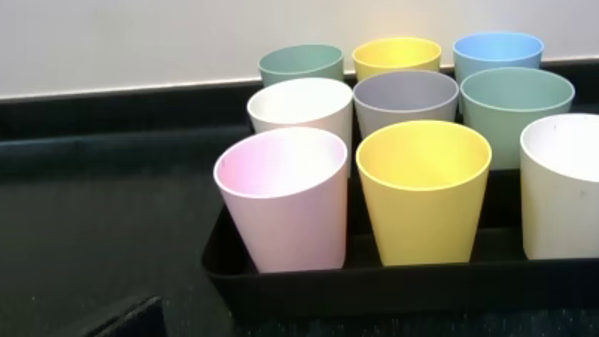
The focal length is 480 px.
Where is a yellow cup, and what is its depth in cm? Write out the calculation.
Location: (425, 158)
Endpoints: (423, 121), (423, 263)
Span in the image = 263 - 121 = 142 px
True span: about 8.6 cm
Distance from the camera = focal length * true span / span in the image = 480 * 8.6 / 142 = 29.1 cm
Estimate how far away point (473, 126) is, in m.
0.33
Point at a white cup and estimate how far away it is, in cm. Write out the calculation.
Location: (593, 157)
Endpoints: (593, 114), (596, 256)
Span in the image = sqrt((596 - 593)^2 + (256 - 114)^2) = 142 px
True span: about 8.3 cm
Distance from the camera = focal length * true span / span in the image = 480 * 8.3 / 142 = 28.1 cm
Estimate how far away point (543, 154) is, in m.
0.29
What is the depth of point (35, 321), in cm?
30.8
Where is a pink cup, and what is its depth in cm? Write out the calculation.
Location: (282, 169)
Endpoints: (281, 128), (281, 270)
Span in the image = 270 - 128 = 142 px
True span: about 8.9 cm
Distance from the camera = focal length * true span / span in the image = 480 * 8.9 / 142 = 30.1 cm
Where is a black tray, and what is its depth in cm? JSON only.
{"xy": [504, 281], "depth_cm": 26.6}
